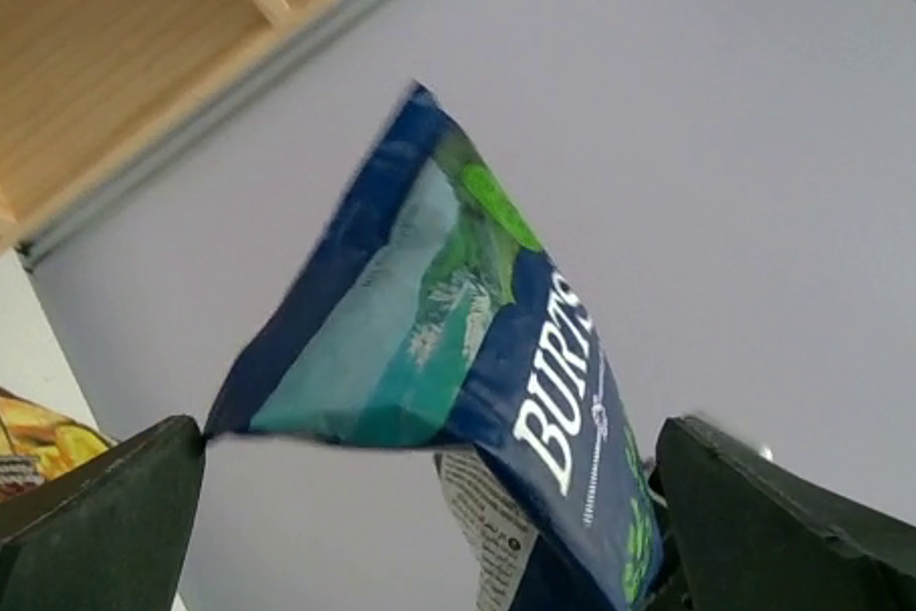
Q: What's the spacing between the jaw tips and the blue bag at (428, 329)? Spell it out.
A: Two centimetres
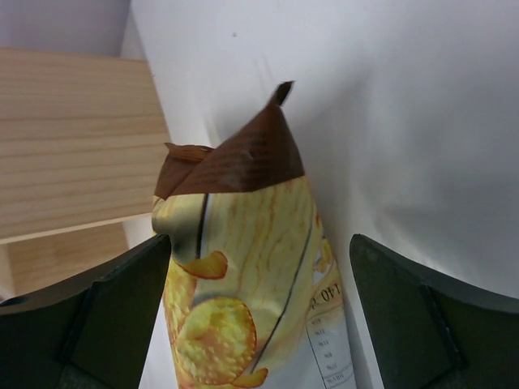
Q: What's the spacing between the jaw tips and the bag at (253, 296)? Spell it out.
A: Three centimetres
